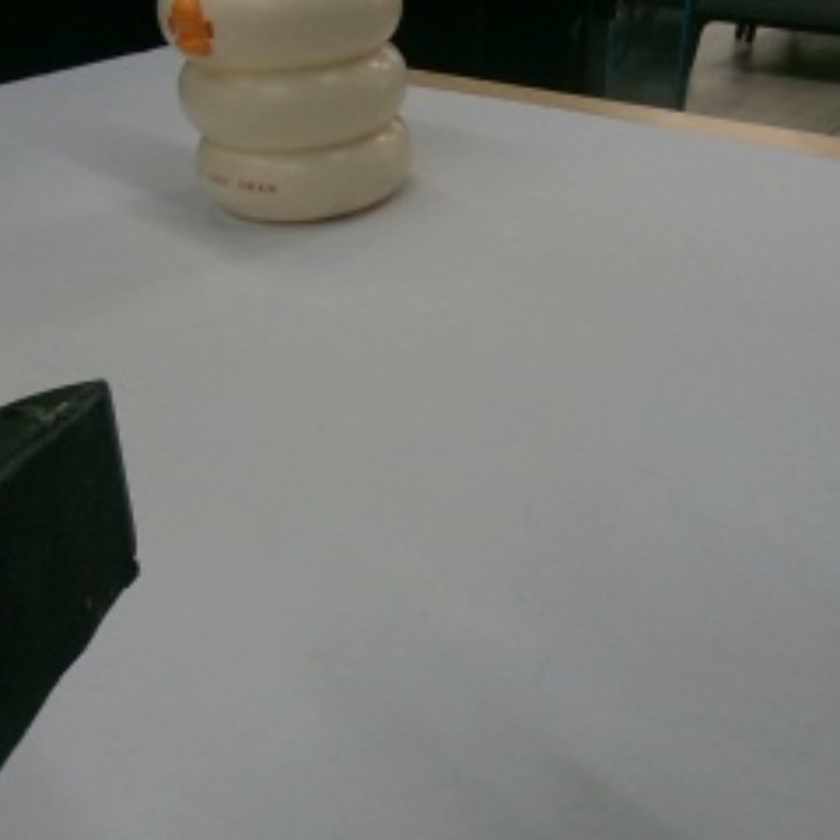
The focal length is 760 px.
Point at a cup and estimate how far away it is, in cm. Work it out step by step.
Pixel: (288, 106)
Edge pixels: (187, 112), (400, 112)
Size in pixels = 400 - 187 = 213 px
True size ≈ 9.1 cm
Depth = focal length * true size / size in pixels = 760 * 9.1 / 213 = 32.5 cm
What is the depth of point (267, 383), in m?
0.246
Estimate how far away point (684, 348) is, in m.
0.251
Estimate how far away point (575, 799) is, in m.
0.136
